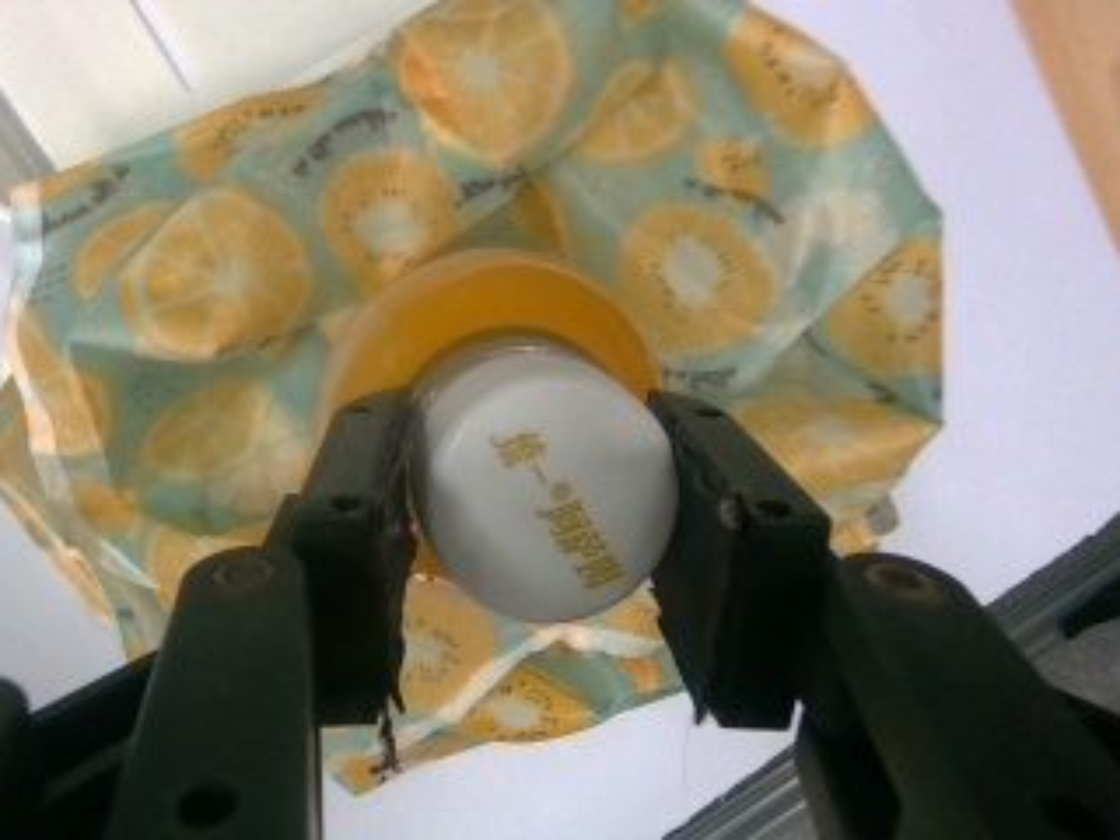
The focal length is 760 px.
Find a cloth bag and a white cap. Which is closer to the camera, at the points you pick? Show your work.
Cloth bag: at (215, 264), depth: about 18.7 cm
White cap: at (547, 502), depth: about 9.2 cm
Compare the depths: 9.2 < 18.7
Answer: white cap
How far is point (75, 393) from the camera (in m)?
0.204
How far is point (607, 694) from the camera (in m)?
0.238
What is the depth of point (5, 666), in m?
0.281
